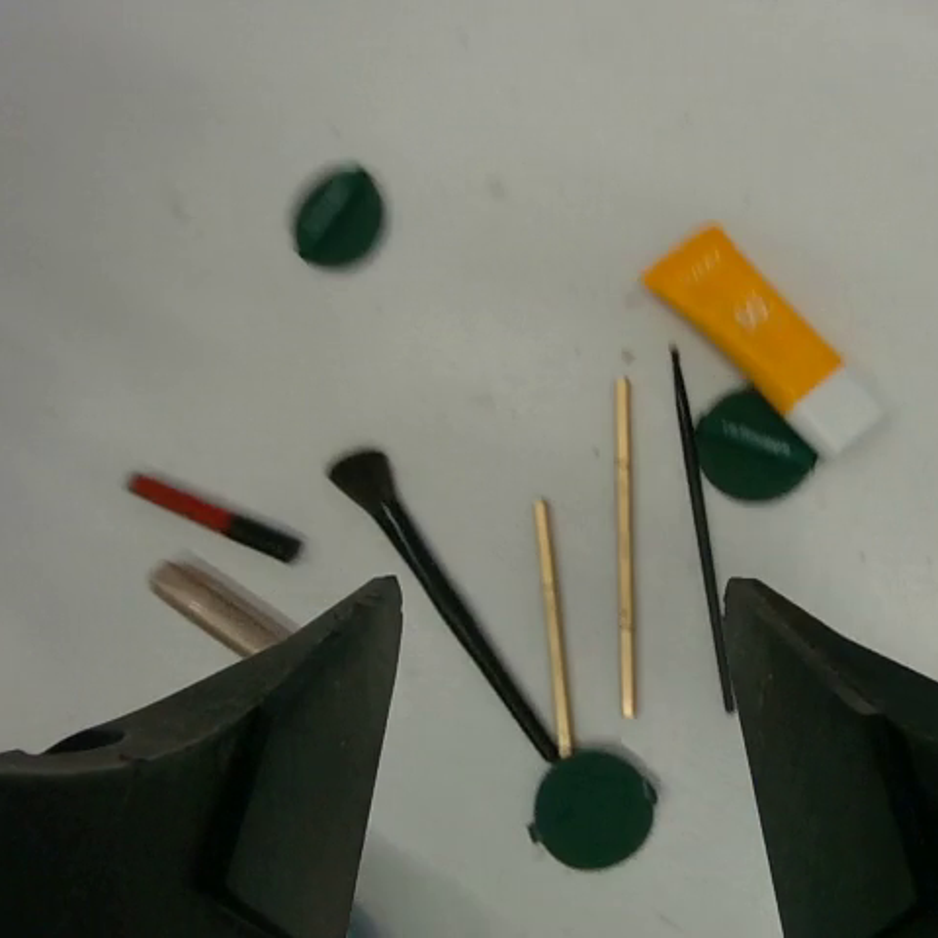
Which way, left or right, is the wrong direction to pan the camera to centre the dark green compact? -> Left
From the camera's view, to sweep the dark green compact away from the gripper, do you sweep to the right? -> Yes
